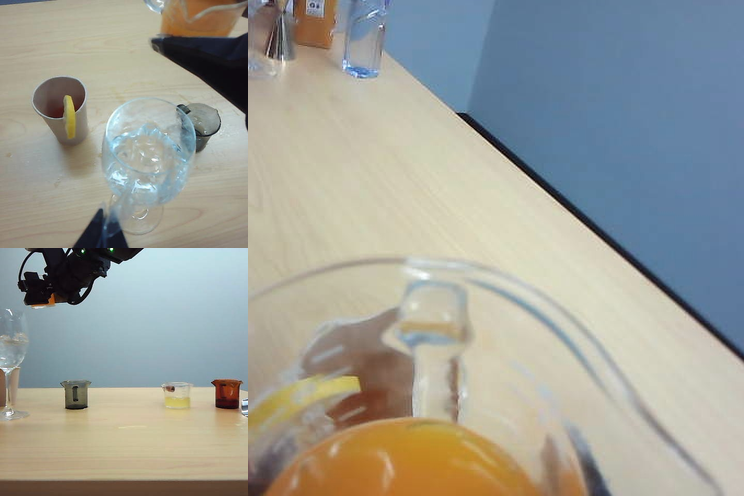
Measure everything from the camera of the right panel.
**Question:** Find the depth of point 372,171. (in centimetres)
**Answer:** About 61.5 centimetres.

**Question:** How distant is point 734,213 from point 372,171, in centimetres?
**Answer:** About 121.7 centimetres.

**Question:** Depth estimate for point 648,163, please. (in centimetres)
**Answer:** About 167.6 centimetres.

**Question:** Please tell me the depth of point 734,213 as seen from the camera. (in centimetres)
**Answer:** About 149.0 centimetres.

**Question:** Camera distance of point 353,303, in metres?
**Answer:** About 0.439 metres.

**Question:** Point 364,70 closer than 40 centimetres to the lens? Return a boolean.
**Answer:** False

